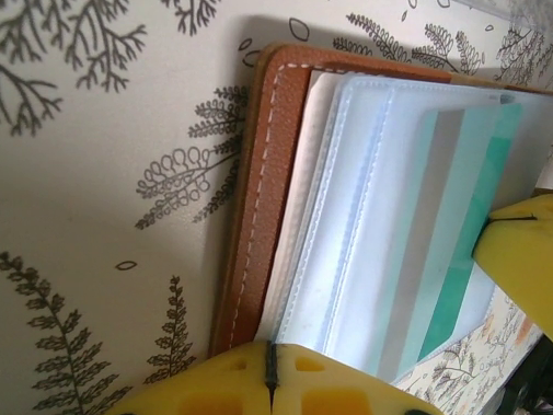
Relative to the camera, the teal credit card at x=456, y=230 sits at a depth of 5.1 inches.
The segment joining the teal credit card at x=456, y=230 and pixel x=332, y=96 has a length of 3.0 inches.
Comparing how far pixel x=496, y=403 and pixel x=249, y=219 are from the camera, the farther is pixel x=496, y=403.
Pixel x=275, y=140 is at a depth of 2.8 inches.
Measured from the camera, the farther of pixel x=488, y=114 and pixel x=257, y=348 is pixel x=488, y=114.
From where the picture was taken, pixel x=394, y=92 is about 3.3 inches away.
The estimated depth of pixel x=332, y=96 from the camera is 3.0 inches.
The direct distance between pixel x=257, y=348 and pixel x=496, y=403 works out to 13.6 inches.
